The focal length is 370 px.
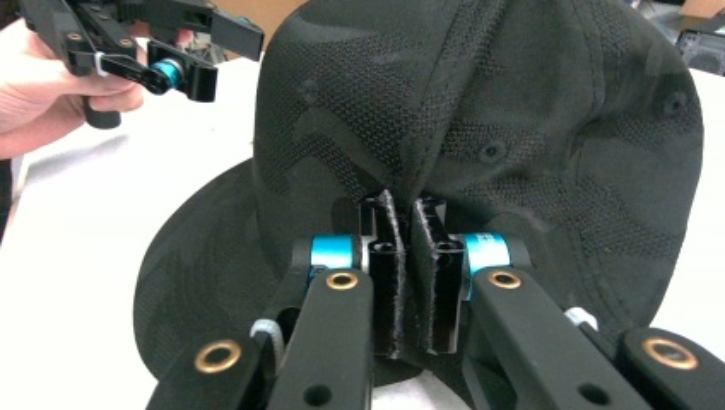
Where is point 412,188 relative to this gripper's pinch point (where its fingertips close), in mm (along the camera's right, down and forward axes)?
(5, -11, -12)

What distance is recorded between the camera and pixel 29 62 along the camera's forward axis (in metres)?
0.22

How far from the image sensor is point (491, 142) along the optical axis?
0.10 m

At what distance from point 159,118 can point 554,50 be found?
0.35 metres

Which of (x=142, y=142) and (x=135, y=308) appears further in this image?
(x=142, y=142)

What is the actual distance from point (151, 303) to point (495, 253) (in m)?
0.16

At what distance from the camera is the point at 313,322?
60 millimetres

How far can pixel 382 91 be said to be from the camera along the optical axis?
105mm

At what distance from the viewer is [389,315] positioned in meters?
0.09

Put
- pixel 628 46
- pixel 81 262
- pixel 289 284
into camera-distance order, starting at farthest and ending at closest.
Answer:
pixel 81 262 > pixel 628 46 > pixel 289 284

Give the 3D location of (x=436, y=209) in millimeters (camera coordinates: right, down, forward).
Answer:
(19, 1, 96)

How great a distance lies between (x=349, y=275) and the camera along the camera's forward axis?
0.239ft

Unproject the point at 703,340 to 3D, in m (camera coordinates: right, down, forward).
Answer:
(0.134, 0.053, 0.145)

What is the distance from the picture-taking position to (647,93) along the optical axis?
112mm

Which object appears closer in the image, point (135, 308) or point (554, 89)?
point (554, 89)

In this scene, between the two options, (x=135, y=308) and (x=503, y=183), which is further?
(x=135, y=308)

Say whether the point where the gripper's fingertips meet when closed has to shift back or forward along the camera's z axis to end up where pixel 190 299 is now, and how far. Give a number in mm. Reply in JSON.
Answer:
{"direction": "forward", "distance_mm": 57}

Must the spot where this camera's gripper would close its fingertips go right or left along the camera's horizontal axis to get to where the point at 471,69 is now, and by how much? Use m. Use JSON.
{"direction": "right", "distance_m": 0.019}

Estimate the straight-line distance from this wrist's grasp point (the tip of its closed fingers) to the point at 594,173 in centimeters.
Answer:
6.7

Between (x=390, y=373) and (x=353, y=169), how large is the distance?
3.05 inches

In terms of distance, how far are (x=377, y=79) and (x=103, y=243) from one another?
0.691ft

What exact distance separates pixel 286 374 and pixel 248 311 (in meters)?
0.12

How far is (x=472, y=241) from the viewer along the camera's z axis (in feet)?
0.27

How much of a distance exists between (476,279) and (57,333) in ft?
0.67

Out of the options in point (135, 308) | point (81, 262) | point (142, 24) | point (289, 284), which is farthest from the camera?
point (142, 24)

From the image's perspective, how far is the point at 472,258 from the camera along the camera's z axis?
0.08m

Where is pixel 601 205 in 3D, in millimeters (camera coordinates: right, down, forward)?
(76, 0, 117)
